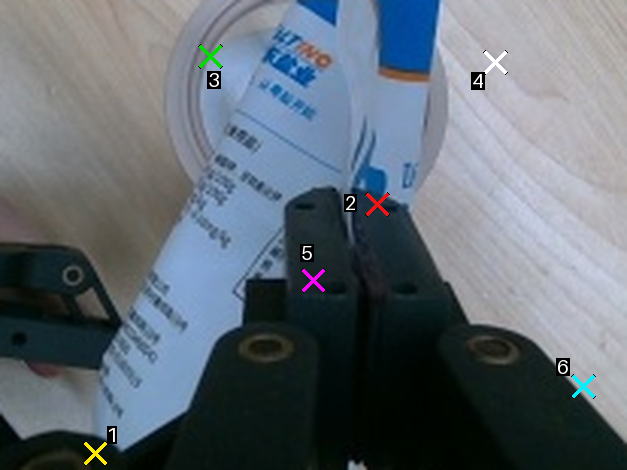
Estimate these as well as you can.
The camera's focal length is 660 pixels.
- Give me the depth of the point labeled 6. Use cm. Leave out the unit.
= 29
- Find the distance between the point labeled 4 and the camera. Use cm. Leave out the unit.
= 29
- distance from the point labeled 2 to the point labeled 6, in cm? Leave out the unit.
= 22
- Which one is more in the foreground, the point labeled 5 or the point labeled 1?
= point labeled 1
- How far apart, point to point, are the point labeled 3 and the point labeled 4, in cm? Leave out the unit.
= 15
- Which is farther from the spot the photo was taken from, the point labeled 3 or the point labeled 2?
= point labeled 3
